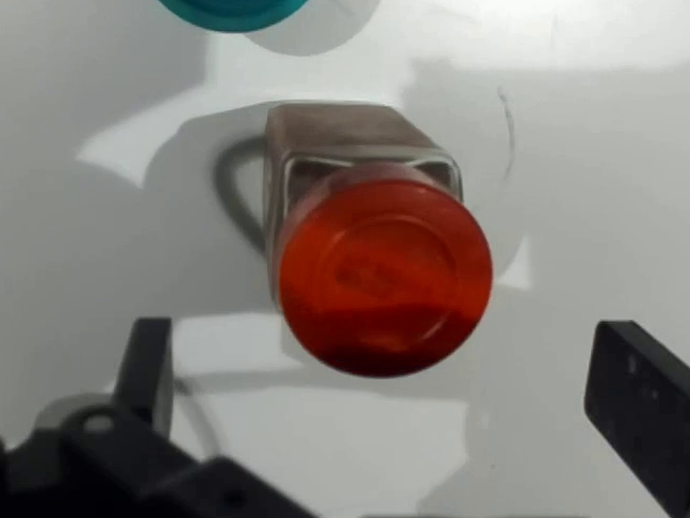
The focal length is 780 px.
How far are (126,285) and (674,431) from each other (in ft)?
0.60

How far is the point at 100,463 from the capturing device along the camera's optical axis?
10.3cm

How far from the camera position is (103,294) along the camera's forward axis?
268 millimetres

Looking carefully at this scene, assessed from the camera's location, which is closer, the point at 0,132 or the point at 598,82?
the point at 0,132

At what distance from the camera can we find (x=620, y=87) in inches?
10.46

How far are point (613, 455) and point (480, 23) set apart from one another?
17.2 cm

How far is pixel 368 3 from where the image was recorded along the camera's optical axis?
0.806 ft

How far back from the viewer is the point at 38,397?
0.28 metres

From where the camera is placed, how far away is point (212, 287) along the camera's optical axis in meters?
0.27

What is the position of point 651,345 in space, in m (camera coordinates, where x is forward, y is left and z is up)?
(0.151, -0.055, -0.016)

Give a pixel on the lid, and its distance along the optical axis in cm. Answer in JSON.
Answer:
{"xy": [385, 271], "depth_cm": 15.9}

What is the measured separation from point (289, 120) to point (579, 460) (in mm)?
183

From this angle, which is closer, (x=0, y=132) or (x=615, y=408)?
(x=615, y=408)

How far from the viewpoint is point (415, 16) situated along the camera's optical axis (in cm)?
24.9

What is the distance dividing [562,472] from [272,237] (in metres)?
0.18

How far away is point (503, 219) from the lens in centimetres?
27.7

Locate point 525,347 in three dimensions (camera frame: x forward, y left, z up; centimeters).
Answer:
(29.6, -6.4, -3.2)

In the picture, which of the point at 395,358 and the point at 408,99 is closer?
the point at 395,358
